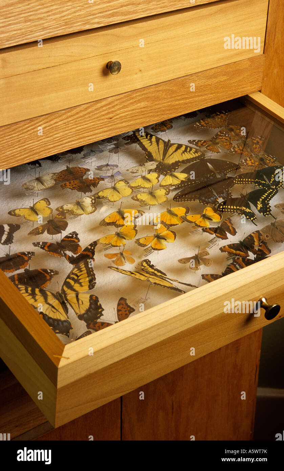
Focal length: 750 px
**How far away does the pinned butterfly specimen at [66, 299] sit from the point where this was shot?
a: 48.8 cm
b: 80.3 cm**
b: 80.3 cm

